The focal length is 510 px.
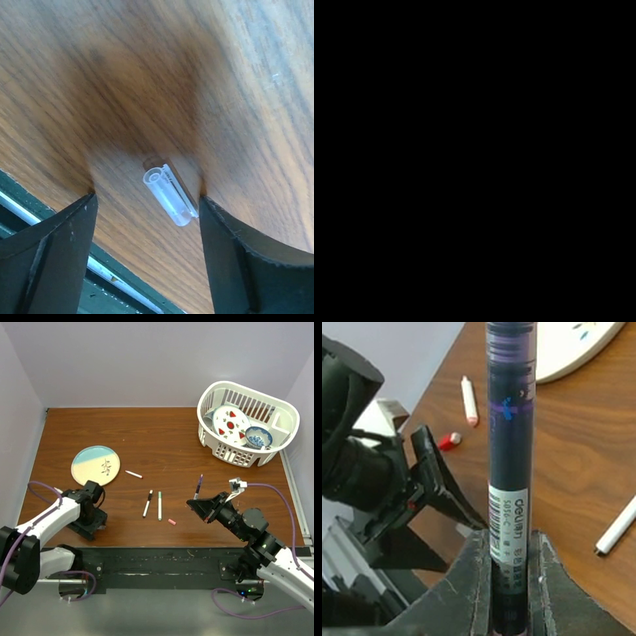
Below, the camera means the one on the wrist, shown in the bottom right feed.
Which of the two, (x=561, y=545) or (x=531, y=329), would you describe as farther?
(x=561, y=545)

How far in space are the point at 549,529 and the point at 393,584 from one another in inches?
9.65

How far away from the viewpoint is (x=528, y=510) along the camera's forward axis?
0.378 ft

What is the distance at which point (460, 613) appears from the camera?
3.45 inches

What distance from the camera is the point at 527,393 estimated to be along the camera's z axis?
10.1 cm

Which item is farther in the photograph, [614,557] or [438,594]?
[614,557]

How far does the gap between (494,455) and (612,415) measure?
0.356 meters

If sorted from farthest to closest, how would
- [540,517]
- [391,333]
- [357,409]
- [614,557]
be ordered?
[391,333], [540,517], [357,409], [614,557]

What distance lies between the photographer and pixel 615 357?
474mm

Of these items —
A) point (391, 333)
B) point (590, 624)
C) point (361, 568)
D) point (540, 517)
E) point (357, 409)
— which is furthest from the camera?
point (391, 333)

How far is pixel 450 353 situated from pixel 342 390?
1.411 feet

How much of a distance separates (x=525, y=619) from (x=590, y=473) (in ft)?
1.048

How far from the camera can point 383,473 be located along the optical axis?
0.462 meters

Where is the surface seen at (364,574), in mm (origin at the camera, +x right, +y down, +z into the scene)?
(-146, 122, 666)

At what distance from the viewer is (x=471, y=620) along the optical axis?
84mm

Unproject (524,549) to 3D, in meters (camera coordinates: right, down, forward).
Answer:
(0.011, 0.016, 0.119)

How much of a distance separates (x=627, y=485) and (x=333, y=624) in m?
0.316

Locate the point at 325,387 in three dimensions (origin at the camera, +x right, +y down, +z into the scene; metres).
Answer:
(-0.114, -0.068, 0.391)

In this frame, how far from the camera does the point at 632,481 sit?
388mm

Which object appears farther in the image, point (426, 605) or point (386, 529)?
point (386, 529)

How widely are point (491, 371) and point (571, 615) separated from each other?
0.048 metres

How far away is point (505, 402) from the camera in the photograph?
0.332ft

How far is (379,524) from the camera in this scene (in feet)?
1.535
